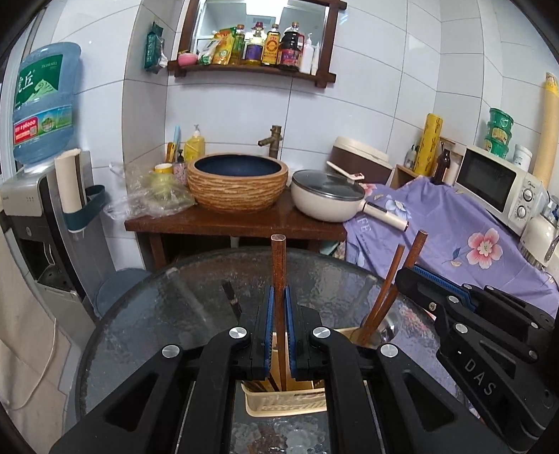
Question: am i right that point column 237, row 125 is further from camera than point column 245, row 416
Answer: Yes.

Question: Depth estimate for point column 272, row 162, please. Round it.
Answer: 89 cm.

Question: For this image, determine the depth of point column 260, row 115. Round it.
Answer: 93 cm.

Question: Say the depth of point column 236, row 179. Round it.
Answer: 64 cm.

